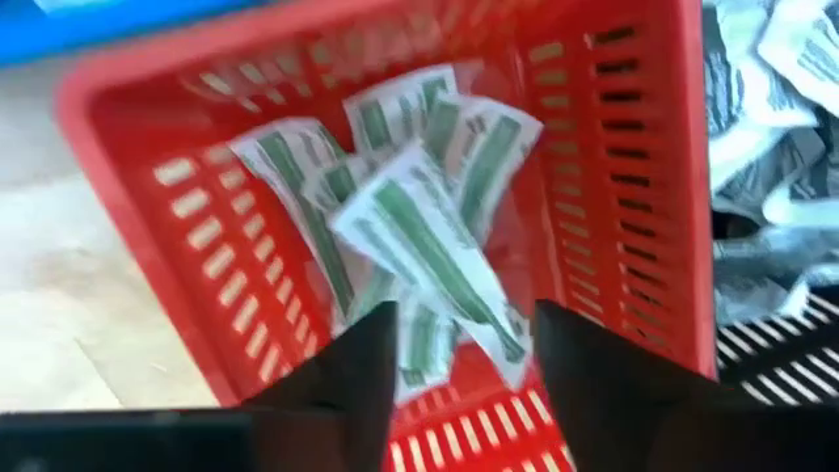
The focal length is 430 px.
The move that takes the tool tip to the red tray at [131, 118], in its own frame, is 6.1 cm left, 5.0 cm up and 2.1 cm back.
